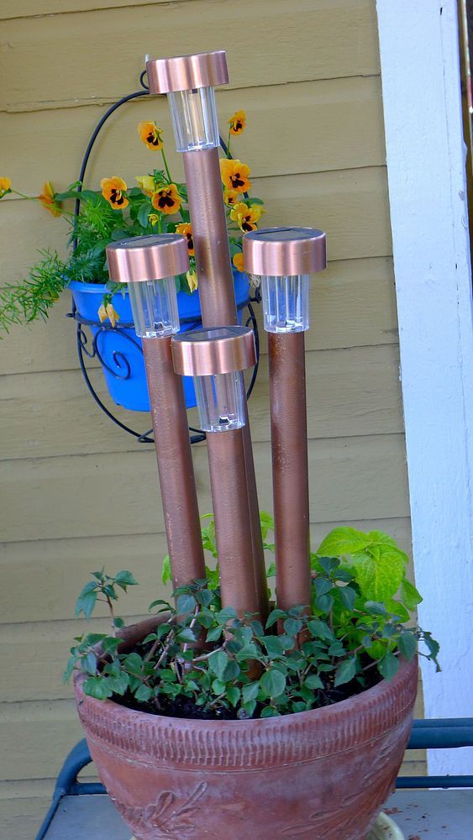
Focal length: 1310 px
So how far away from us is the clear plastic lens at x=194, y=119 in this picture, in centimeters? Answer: 96.4 cm
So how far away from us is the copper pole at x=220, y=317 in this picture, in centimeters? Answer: 99.2 cm
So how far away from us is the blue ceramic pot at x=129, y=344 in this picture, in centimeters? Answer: 149.3 cm
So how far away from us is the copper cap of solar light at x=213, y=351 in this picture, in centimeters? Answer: 90.3 cm
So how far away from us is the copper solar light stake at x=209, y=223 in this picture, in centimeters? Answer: 97.7 cm
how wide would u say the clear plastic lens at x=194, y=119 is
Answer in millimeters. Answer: 43 mm
